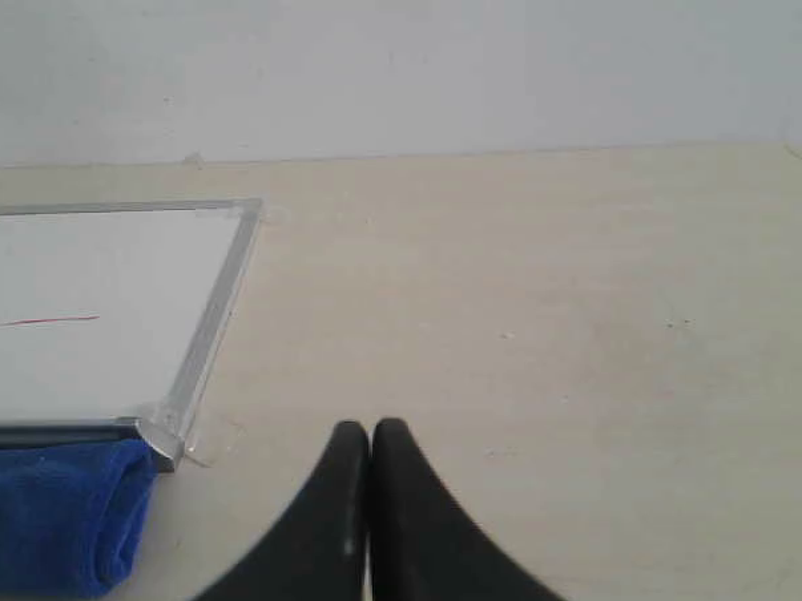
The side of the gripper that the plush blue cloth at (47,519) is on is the left.
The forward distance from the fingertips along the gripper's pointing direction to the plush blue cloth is 13 cm.
